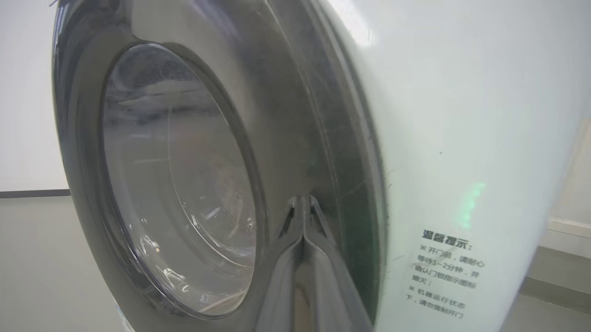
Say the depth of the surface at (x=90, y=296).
62.5 centimetres
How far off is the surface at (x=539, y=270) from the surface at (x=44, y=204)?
209.0 centimetres
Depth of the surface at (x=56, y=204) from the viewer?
111.2 centimetres
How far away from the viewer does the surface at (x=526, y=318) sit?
58.6 centimetres
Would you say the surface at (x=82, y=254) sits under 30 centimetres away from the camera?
no
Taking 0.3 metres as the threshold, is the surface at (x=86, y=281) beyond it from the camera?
yes
